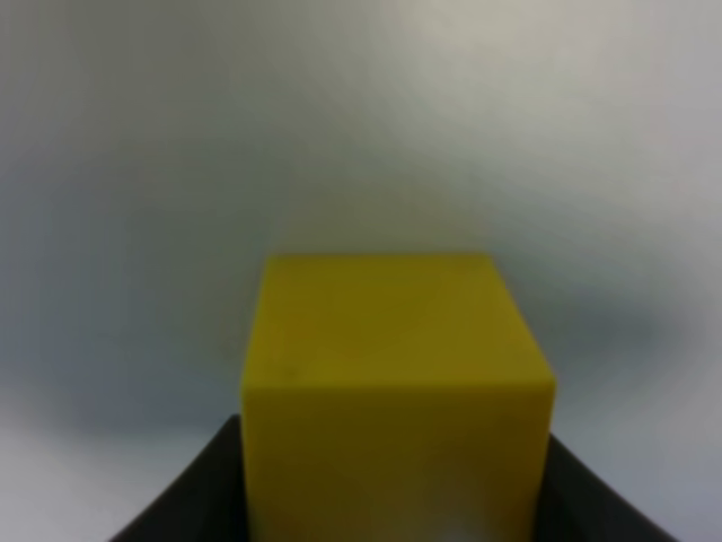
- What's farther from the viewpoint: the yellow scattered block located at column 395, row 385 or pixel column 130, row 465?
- Pixel column 130, row 465
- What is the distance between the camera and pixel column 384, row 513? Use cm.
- Approx. 9.8 cm
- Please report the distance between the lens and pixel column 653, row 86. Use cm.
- Approx. 11.1 cm
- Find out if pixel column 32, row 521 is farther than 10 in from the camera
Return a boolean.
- False
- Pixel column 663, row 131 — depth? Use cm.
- Approx. 11.4 cm
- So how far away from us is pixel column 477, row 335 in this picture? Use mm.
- Approx. 101 mm
